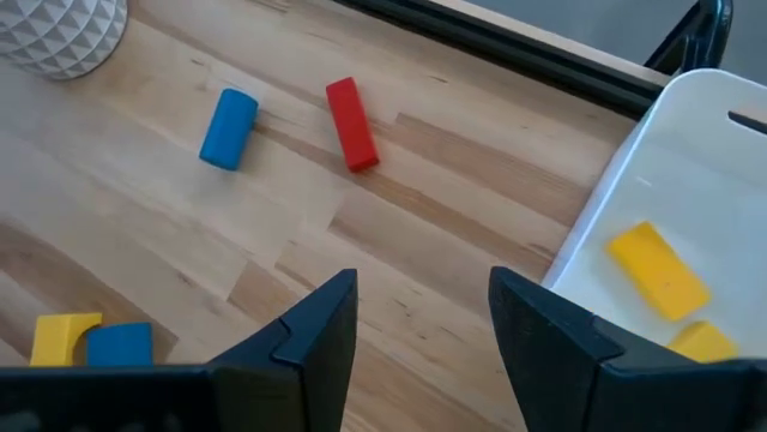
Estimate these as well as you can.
In a frame centered on the yellow block seen at (666, 282) with image x pointing right, is the x coordinate of the red block seen at (348, 109) positive or negative? negative
If the red block seen at (348, 109) were knocked directly away from the yellow block seen at (666, 282), would it slide toward the left or right edge of the picture? left
Panning which way, left or right, would carry the blue cylinder seen at (233, 119) out of view before it ever reaches the centre? right
Is the strip of image to the left of the white tray seen at (683, 181) wider than the strip to its right? yes
